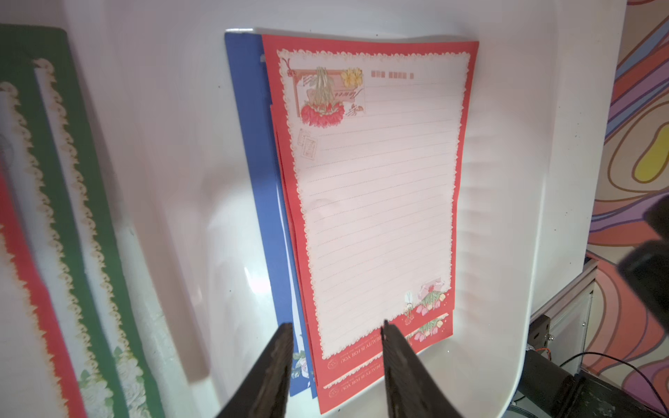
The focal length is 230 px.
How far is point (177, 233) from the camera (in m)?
0.137
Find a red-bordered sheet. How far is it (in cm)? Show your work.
Pixel: (370, 105)
Edges: (359, 391), (370, 42)
Span in pixels = √((370 − 359)² + (391 − 42)²) = 349 px
Physical span ≈ 28.6 cm
Distance from the camera = focal length × physical span ÷ span in pixels = 230 × 28.6 ÷ 349 = 18.8 cm
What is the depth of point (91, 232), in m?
0.119
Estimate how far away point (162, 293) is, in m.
0.139
